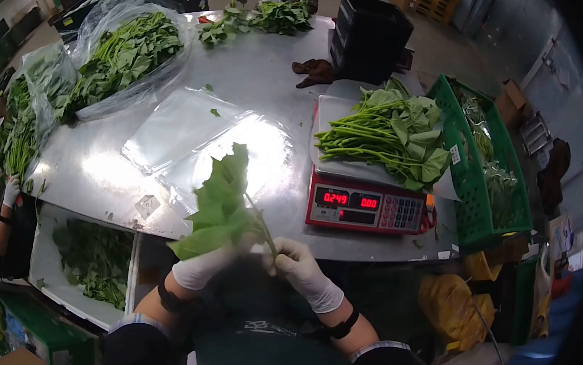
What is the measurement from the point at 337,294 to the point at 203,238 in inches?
10.39

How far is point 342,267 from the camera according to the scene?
2.503 ft

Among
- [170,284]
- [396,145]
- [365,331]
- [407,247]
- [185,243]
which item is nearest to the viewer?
[185,243]

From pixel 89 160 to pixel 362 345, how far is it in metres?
0.881

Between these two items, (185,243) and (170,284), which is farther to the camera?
(170,284)

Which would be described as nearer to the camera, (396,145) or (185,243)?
(185,243)

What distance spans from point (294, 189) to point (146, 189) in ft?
1.249

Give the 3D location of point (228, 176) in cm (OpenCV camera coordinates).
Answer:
(-7.1, -0.6, 25.1)

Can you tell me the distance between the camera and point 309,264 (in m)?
0.329

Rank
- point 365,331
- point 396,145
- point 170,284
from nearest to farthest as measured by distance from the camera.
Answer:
point 170,284 < point 365,331 < point 396,145

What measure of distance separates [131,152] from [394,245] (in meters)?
0.766

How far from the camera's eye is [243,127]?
1.934 feet

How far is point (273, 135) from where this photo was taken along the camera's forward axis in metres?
0.597

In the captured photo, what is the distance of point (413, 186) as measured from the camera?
408 millimetres

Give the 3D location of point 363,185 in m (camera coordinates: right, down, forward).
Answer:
(0.158, 0.008, 0.479)

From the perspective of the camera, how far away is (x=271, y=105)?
63.8cm

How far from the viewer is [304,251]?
1.129 ft

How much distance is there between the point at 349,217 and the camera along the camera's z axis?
0.498 metres

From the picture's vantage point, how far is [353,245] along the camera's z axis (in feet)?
1.693

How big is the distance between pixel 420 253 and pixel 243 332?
473 millimetres

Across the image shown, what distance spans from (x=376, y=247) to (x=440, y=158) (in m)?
0.261

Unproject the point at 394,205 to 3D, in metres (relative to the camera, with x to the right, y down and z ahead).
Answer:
(0.241, 0.053, 0.492)
